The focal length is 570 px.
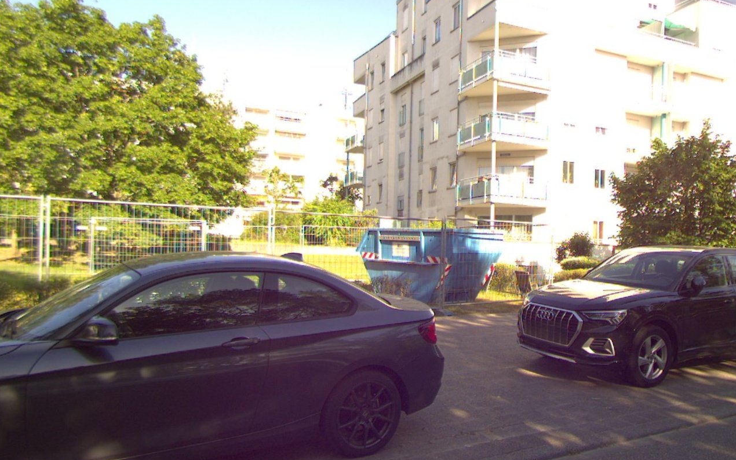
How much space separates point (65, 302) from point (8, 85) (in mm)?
21093

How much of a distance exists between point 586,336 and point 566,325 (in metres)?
0.34

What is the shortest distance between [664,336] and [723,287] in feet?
4.35

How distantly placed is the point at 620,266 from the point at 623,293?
99 cm

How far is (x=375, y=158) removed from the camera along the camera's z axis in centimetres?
4136

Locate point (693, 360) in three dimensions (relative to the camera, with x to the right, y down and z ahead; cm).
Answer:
(449, 172, 735)

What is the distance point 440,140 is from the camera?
31.6 meters

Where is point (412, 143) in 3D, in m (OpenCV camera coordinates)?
(2.90, -5.31, 36.53)

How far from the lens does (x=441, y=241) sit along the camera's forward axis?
39.8 ft

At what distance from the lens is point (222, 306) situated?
4781 millimetres

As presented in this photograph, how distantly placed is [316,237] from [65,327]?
32.5 m

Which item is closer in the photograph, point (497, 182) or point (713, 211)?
point (713, 211)

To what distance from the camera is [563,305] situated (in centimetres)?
648

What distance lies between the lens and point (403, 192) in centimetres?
3766

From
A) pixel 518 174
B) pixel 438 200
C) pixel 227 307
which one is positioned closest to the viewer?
pixel 227 307

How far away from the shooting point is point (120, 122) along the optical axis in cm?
2248

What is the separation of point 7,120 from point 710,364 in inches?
1060

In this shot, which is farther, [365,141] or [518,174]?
[365,141]

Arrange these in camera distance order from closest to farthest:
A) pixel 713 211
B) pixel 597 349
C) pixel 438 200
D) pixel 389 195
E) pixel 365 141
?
pixel 597 349, pixel 713 211, pixel 438 200, pixel 389 195, pixel 365 141

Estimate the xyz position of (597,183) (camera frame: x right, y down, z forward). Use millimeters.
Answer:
(12904, -2552, 30921)

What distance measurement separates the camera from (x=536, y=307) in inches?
266

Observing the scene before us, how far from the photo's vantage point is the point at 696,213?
1744cm

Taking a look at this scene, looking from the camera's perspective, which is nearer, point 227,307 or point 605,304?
point 227,307
